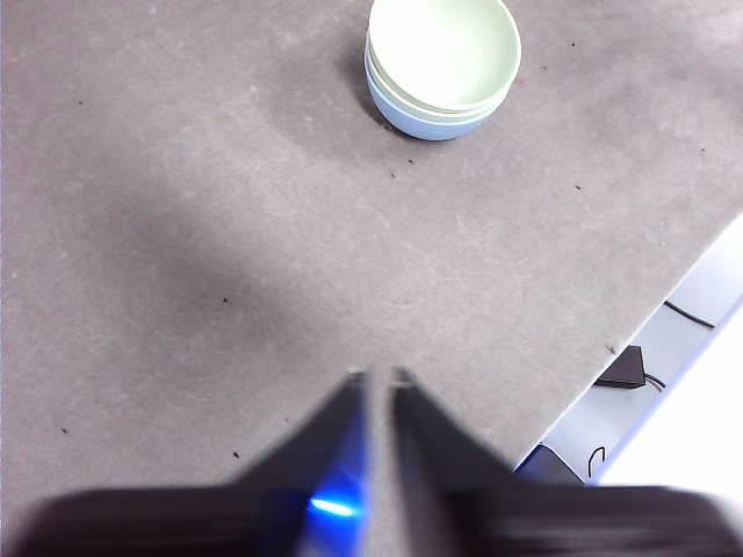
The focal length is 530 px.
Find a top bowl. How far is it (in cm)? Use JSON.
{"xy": [447, 52], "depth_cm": 52.9}
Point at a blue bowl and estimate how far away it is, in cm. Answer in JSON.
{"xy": [432, 130], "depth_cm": 48.7}
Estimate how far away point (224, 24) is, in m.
0.55
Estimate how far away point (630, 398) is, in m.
1.29
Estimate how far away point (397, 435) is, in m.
0.10
